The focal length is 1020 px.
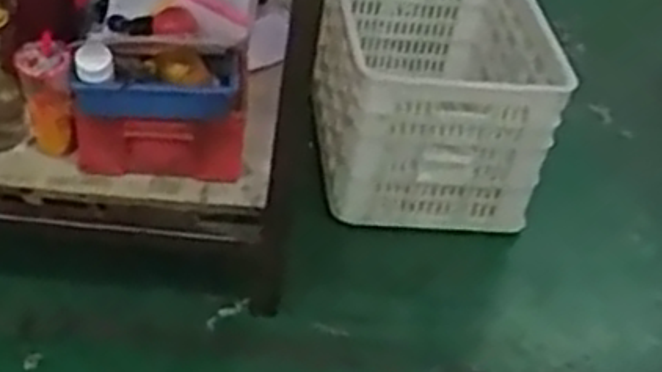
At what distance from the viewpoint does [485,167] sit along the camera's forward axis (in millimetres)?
1725

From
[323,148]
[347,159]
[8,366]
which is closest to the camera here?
[8,366]

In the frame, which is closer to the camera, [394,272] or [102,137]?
[102,137]

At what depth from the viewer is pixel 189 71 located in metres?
1.436

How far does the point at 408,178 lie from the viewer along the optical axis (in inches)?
69.17

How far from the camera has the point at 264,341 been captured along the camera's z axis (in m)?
1.487

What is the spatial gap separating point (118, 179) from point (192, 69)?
0.224 m

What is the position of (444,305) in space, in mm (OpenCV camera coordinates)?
(184, 196, 1702)

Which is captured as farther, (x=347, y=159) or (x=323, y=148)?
(x=323, y=148)

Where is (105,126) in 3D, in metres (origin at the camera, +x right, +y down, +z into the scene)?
(-0.316, -0.085, 1.419)

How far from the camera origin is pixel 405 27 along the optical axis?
202.4cm

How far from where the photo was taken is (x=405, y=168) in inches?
69.38

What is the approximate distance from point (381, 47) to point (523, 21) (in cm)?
28.9

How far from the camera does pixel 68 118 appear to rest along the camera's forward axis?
1.466 metres

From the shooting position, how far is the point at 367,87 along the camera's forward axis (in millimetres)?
1588

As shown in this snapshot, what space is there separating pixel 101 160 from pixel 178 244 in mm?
174

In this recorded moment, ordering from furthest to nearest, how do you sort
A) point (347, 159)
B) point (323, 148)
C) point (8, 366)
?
point (323, 148) → point (347, 159) → point (8, 366)

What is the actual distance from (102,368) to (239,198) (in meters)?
0.324

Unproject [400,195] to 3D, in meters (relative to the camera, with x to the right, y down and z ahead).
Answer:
(0.116, 0.017, 1.764)

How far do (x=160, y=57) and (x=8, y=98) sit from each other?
0.263 meters

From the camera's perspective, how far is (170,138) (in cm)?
145.1

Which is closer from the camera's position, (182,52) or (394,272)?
(182,52)

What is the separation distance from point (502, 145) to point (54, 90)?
0.721 m
